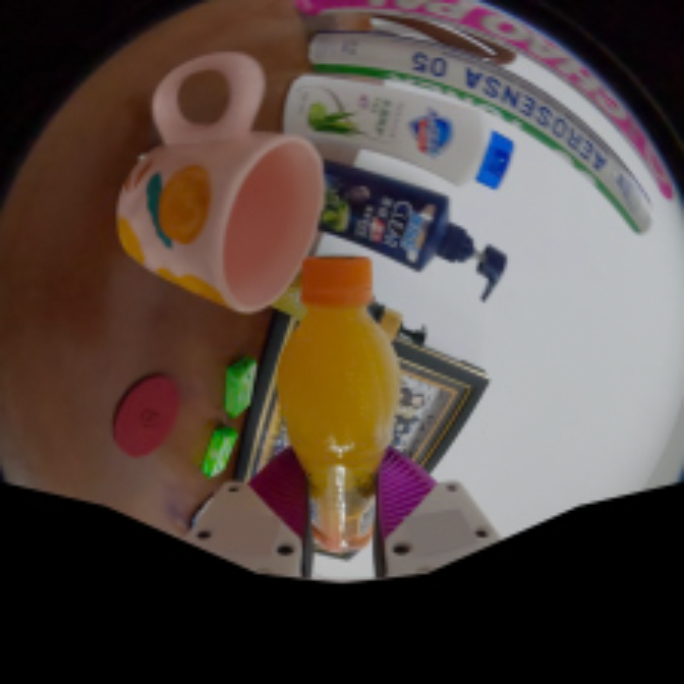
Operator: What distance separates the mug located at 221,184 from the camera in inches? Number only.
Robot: 2.9
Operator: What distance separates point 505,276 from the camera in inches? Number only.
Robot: 15.9
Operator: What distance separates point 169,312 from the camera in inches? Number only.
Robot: 7.3
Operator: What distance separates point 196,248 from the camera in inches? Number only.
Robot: 3.4
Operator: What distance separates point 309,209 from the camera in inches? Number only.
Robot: 5.5
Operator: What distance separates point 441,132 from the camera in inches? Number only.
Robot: 5.9
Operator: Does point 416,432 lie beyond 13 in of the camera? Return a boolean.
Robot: true
